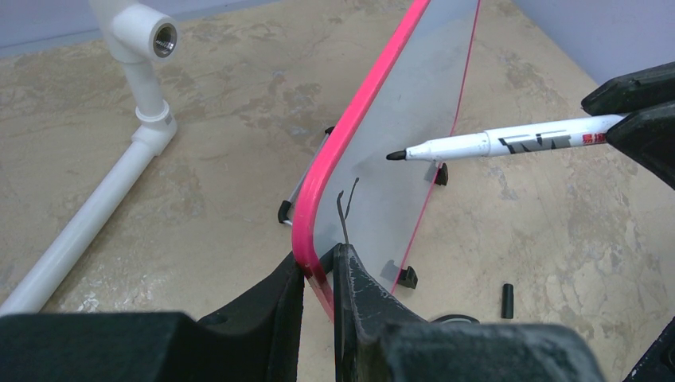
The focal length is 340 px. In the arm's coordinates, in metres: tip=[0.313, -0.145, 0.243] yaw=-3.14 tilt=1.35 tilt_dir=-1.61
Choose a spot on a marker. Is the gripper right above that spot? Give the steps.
Marker: at (579, 131)
Going straight down, the gripper lands at: (324, 250)
Offset right in the picture ~ 0.079 m
Offset up in the picture ~ 0.025 m
Picture right, in the arm's axes = (cos(yaw), sin(yaw)) = (cos(-3.14), sin(-3.14)) = (-1.000, -0.002)
Picture up, in the arm's axes = (-sin(yaw), cos(yaw)) = (0.002, -1.000)
Move = offset right * picture right + offset up * picture up = 0.079 * (-1.000, -0.002) + 0.025 * (0.002, -1.000) = (-0.079, -0.025) m
New position = tip + move = (0.313, -0.145) + (-0.079, -0.025) = (0.234, -0.170) m
Distance to move = sqrt((-0.079)**2 + (-0.025)**2) = 0.083 m
Lined up (within 0.02 m)? 0.083 >= 0.02, so no
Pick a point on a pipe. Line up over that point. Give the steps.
Pipe: at (139, 31)
Going straight down, the gripper lands at: (324, 250)
Offset right in the picture ~ -0.141 m
Offset up in the picture ~ 0.183 m
Picture right, in the arm's axes = (cos(yaw), sin(yaw)) = (cos(-3.14), sin(-3.14)) = (-1.000, -0.002)
Picture up, in the arm's axes = (-sin(yaw), cos(yaw)) = (0.002, -1.000)
Move = offset right * picture right + offset up * picture up = -0.141 * (-1.000, -0.002) + 0.183 * (0.002, -1.000) = (0.141, -0.183) m
New position = tip + move = (0.313, -0.145) + (0.141, -0.183) = (0.454, -0.328) m
Distance to move = sqrt(0.141**2 + (-0.183)**2) = 0.231 m
Lined up before the move (within 0.02 m)? 0.231 >= 0.02, so no
